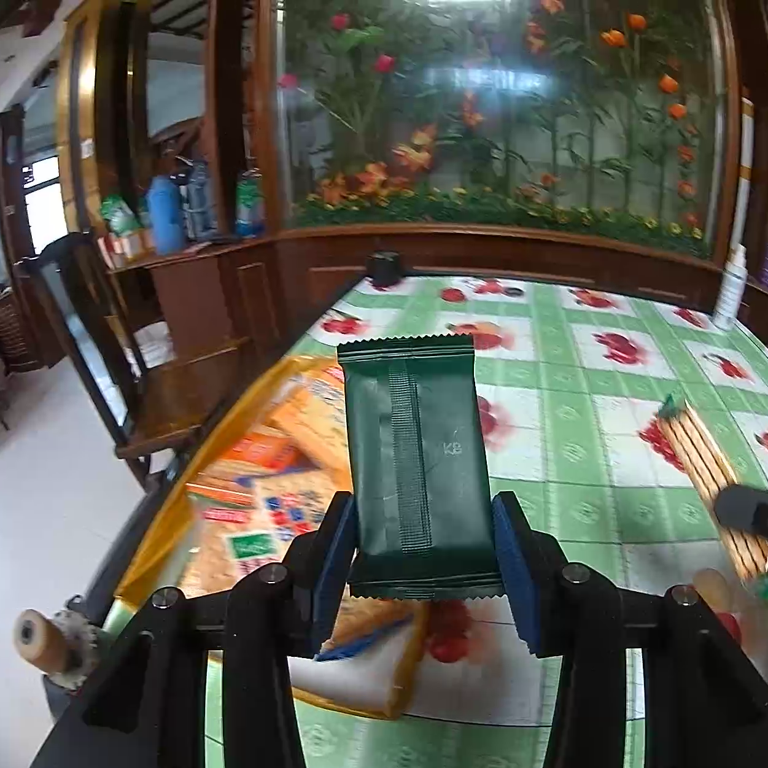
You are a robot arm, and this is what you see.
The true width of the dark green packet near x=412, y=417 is 0.04 meters.
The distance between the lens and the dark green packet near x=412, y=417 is 0.12 meters.
